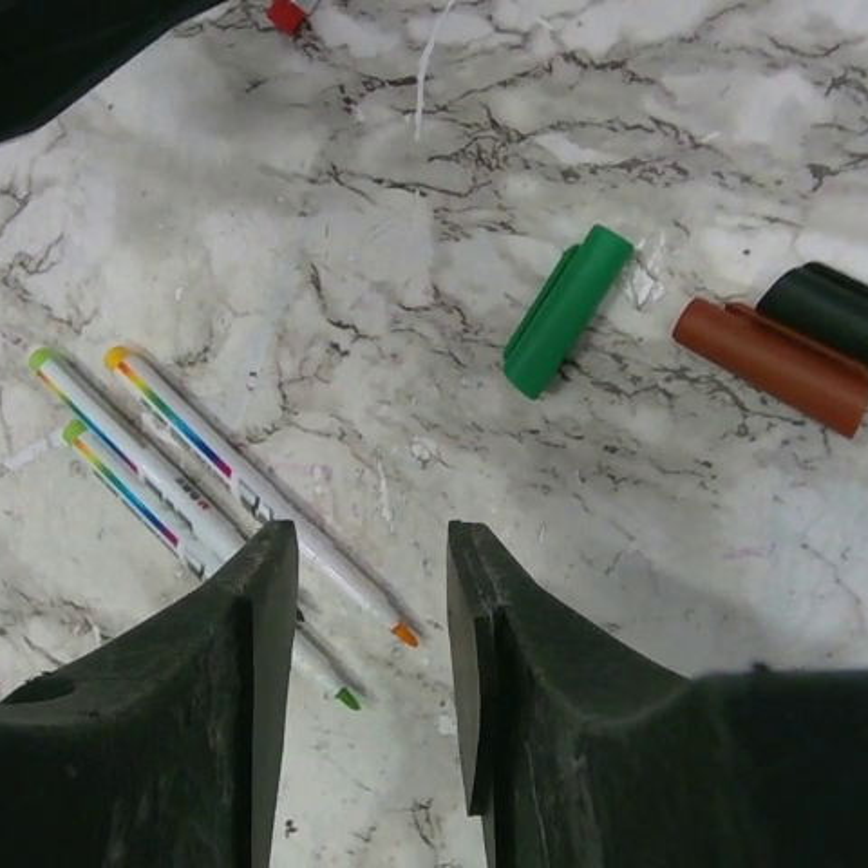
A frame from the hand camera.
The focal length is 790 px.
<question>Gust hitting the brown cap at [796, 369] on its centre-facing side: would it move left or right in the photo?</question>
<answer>Right</answer>
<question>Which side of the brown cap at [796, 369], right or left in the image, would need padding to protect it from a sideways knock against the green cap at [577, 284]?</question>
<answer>Left</answer>
